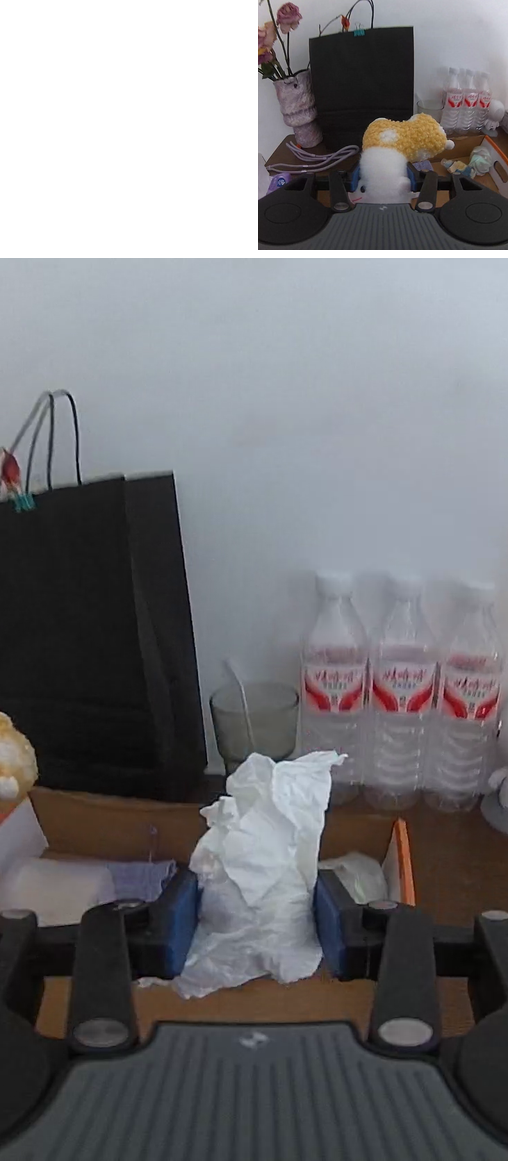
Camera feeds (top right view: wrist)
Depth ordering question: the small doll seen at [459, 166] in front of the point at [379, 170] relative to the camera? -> Nope
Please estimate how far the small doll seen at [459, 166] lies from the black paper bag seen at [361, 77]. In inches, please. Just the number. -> 12.0
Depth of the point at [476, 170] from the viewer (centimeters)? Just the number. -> 27.0
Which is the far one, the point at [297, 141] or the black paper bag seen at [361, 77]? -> point at [297, 141]
